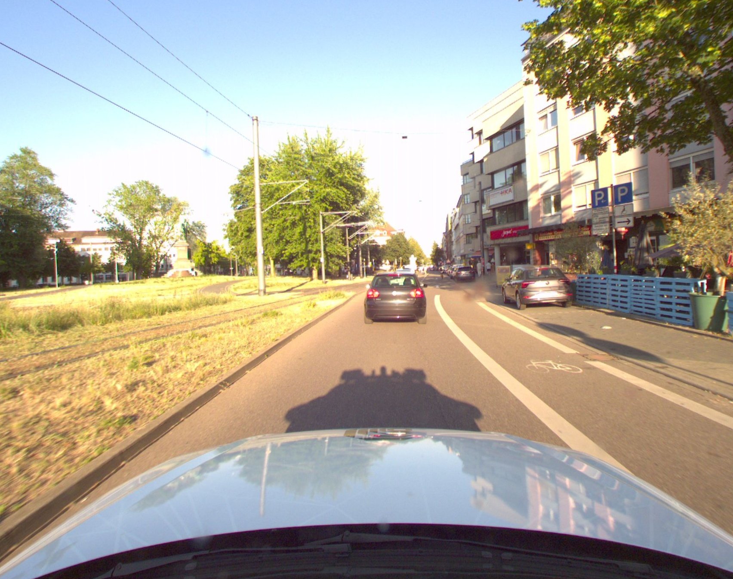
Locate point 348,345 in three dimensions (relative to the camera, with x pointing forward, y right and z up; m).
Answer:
(8.40, -0.35, -1.09)

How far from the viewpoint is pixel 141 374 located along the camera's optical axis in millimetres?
5944

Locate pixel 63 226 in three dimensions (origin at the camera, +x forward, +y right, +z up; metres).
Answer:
(67.79, -48.84, 10.07)

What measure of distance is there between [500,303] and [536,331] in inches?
273

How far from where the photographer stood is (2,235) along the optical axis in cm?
5964

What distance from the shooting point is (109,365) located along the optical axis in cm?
680

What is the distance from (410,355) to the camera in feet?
24.1

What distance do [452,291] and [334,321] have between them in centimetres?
1448

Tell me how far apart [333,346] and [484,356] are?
2.90m

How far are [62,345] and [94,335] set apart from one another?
148 cm

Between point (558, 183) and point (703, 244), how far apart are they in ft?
71.3

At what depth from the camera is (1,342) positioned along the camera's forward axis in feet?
32.4

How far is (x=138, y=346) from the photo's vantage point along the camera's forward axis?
8663mm

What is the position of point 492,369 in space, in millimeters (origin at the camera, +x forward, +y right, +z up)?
(6315, 1904, -1177)

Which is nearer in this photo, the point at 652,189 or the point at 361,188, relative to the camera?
the point at 652,189

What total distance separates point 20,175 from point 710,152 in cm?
7653

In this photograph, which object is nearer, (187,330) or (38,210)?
(187,330)

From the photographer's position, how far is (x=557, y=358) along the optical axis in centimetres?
697

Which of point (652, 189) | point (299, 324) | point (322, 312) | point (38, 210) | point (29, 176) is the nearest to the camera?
point (299, 324)

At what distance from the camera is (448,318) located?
12410 millimetres

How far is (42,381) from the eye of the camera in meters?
5.70

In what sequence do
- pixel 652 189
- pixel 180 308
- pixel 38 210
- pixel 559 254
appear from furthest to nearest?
pixel 38 210 > pixel 652 189 > pixel 180 308 > pixel 559 254

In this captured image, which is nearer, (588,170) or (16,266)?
(588,170)
